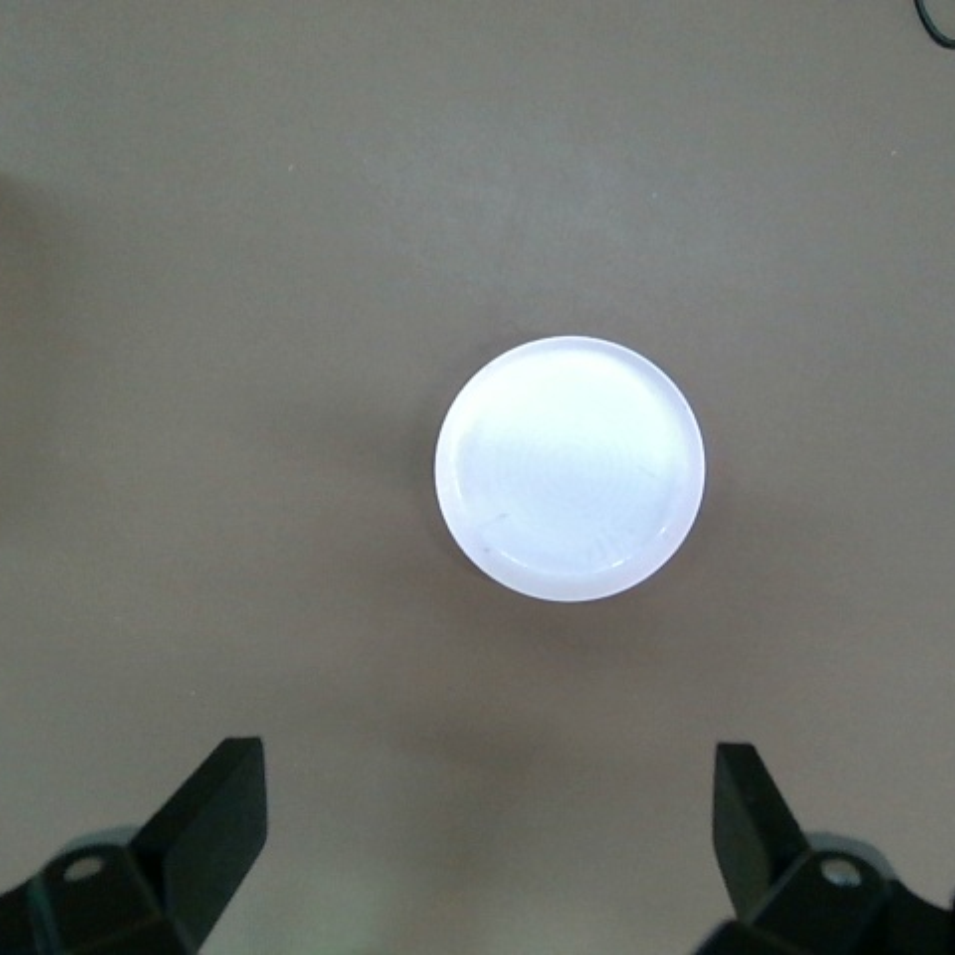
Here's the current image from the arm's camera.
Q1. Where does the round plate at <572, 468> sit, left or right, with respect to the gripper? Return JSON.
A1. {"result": "right"}

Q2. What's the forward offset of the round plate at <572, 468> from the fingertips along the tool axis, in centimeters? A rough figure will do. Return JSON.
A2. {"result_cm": 38}

